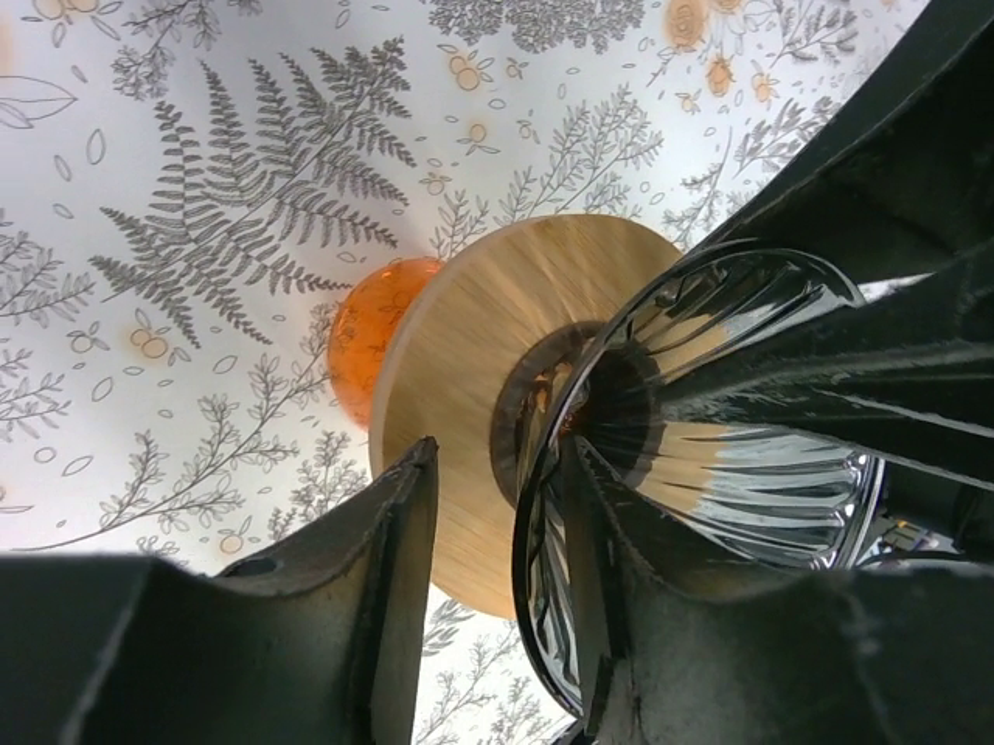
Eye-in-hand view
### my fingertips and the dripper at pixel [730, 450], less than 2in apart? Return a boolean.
False

